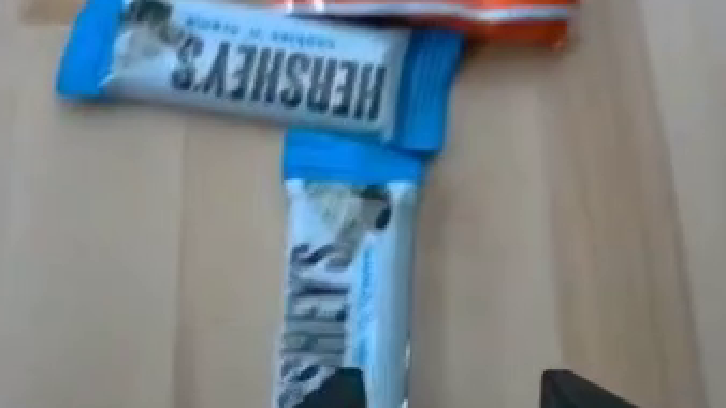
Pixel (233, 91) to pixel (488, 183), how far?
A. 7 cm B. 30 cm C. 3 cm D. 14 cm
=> A
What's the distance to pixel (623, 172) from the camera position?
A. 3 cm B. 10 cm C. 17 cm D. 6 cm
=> C
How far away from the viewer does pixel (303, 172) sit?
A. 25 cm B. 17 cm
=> B
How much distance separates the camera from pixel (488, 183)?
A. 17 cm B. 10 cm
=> A
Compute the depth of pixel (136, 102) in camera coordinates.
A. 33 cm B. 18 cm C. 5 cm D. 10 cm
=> B
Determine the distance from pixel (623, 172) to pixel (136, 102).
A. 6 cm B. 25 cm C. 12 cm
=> C
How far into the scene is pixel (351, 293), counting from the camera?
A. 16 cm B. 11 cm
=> A
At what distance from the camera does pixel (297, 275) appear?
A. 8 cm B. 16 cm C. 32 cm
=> B
